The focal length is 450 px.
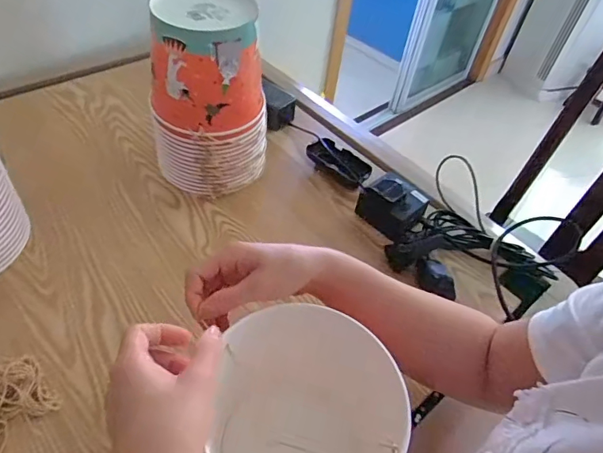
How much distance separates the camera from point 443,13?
82.07 inches

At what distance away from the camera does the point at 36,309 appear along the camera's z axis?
0.52 metres

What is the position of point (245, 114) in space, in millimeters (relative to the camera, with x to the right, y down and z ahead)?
(-74, -149, 595)

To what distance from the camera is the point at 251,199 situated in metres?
0.66

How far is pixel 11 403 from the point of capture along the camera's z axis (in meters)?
0.43

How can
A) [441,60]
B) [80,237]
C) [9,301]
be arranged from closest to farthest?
[9,301] < [80,237] < [441,60]

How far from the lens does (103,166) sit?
682 millimetres

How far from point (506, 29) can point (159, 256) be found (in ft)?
8.03

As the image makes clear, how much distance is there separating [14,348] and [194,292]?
0.25m

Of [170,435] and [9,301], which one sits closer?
[170,435]

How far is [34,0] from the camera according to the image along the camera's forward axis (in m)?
1.08

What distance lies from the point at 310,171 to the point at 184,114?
9.01 inches

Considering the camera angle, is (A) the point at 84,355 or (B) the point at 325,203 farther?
(B) the point at 325,203

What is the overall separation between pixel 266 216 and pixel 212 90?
0.20 m

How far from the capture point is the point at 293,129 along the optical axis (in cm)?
74.8

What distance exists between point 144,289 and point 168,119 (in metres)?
0.22

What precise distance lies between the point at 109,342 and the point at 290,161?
38.0 cm

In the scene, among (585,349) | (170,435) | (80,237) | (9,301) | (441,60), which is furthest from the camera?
(441,60)

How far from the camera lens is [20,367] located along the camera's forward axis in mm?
448

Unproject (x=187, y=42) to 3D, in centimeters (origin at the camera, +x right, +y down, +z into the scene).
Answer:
(-12.8, -20.5, 49.7)

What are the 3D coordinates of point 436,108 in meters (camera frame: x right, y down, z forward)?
(0.757, -0.666, 2.564)

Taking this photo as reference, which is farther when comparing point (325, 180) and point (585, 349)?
point (325, 180)

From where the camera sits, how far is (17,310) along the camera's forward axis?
51.2 centimetres
